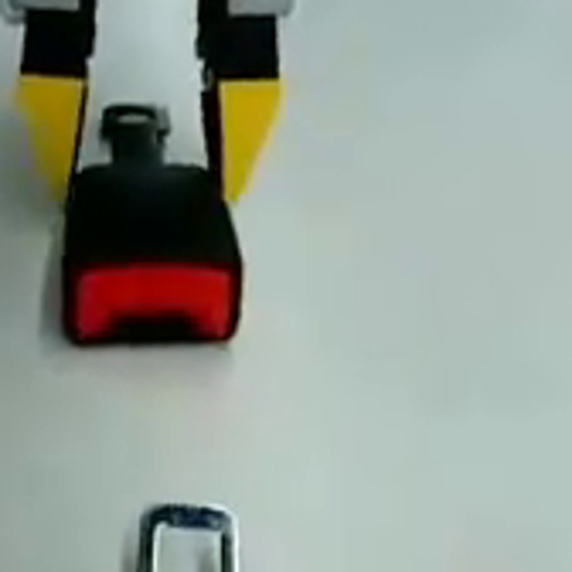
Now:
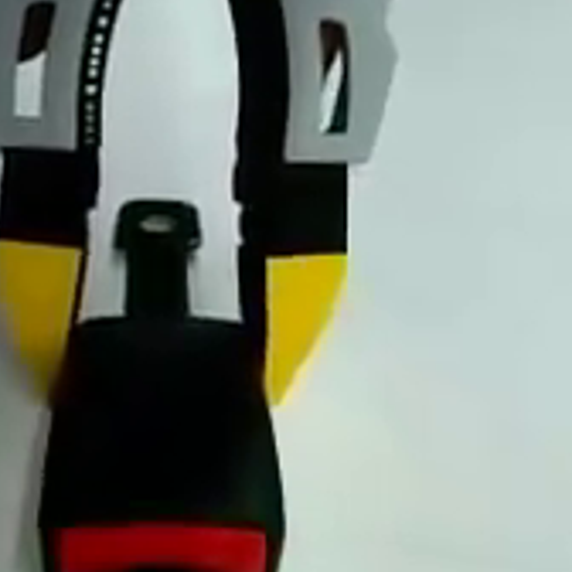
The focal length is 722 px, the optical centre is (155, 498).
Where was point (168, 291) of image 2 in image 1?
[145, 153]
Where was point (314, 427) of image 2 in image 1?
[268, 246]
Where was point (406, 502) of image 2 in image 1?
[346, 293]
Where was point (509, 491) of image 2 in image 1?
[433, 291]
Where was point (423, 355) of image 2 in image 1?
[358, 203]
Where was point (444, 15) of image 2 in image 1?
out of view
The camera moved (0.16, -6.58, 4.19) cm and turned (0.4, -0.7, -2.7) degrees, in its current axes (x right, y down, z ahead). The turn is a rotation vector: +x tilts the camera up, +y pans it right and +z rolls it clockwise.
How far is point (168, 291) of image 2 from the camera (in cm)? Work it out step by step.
Match in image 1: (145, 153)
Lens distortion: too large to triangulate
Depth by eye: about 21.3 cm
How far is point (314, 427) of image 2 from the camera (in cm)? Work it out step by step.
Match in image 1: (268, 246)
Lens distortion: too large to triangulate
Depth by eye: about 20.2 cm
